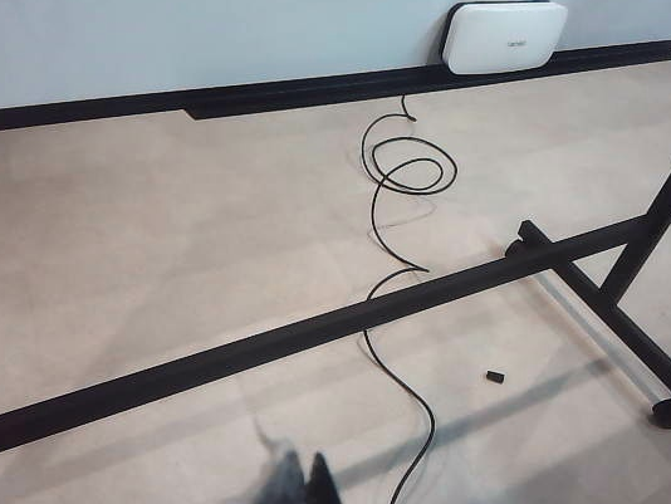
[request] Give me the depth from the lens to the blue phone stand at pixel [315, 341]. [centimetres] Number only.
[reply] Not in the image
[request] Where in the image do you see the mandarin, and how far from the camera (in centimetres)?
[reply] Mandarin not visible
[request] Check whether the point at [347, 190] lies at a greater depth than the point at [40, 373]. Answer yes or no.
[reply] Yes
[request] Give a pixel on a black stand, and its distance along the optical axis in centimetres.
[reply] [598, 295], 116.3 cm
